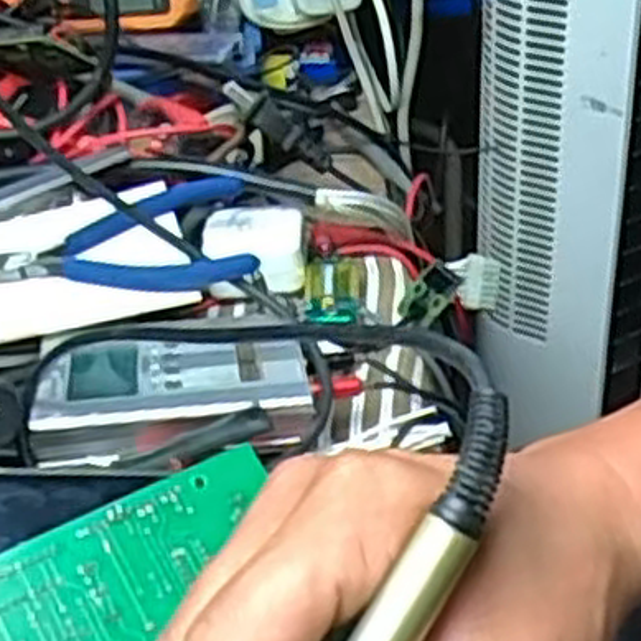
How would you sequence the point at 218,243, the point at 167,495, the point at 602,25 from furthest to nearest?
the point at 602,25, the point at 218,243, the point at 167,495

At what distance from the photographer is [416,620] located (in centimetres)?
24.3

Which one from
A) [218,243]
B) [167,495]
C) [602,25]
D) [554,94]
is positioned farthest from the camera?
[554,94]

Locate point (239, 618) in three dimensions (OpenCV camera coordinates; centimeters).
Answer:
(-1.6, 6.0, 24.0)

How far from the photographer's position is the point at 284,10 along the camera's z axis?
694 mm

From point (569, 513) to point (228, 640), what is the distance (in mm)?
90

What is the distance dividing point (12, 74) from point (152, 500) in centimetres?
31.9

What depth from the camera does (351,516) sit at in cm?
24.7

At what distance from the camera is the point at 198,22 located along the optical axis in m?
0.676

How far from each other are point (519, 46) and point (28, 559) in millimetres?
551

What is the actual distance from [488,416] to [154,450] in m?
0.202

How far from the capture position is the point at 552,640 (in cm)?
25.8

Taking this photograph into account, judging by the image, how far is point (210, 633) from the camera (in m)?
0.241

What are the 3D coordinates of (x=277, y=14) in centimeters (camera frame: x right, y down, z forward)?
(-2.7, -19.0, 69.3)

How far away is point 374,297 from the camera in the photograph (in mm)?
568

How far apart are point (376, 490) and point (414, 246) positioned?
34.5cm

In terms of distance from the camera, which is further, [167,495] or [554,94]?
[554,94]

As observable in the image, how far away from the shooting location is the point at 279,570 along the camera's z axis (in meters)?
0.244

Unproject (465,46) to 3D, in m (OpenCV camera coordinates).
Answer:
(0.113, -0.213, 0.864)

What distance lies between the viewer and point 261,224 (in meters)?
0.554

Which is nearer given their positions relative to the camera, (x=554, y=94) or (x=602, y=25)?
(x=602, y=25)

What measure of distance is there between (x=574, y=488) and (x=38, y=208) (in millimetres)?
327
